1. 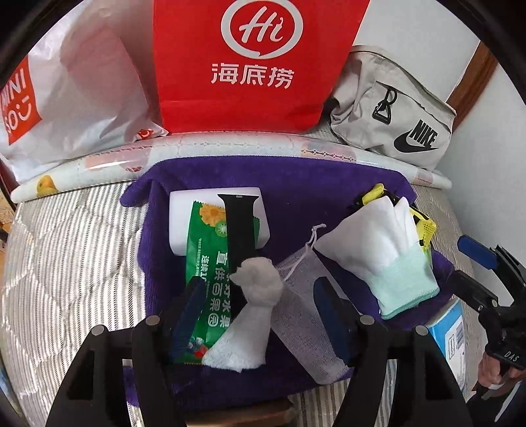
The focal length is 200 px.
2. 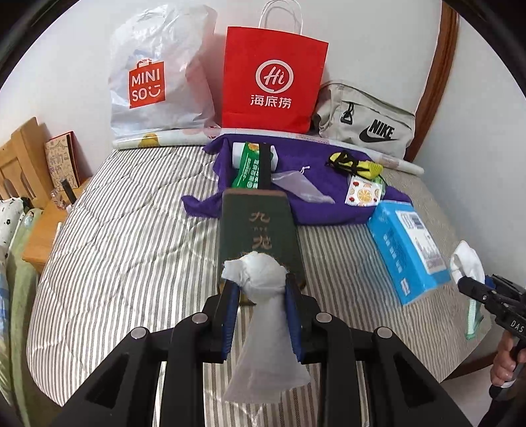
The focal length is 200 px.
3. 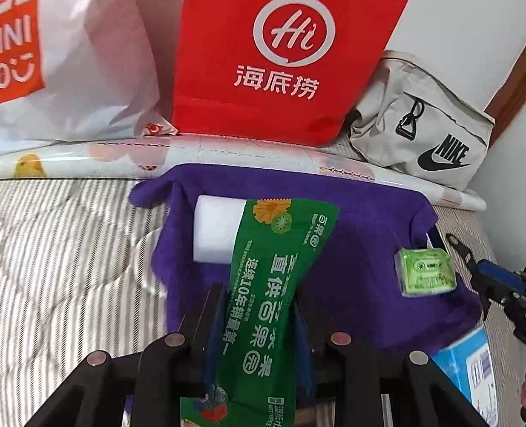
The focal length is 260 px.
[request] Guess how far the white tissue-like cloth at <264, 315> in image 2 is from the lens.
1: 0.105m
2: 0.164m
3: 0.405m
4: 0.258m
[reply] 1: 0.105m
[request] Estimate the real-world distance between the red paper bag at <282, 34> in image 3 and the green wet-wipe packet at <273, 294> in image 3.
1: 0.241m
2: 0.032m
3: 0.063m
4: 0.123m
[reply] 1: 0.241m
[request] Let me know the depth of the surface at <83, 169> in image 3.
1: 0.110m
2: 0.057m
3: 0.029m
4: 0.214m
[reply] 4: 0.214m
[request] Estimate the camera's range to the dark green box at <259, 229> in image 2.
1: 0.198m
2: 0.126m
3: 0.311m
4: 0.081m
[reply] 1: 0.198m
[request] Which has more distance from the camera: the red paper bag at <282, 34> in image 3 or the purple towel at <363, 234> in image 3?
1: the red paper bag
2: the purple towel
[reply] 2: the purple towel
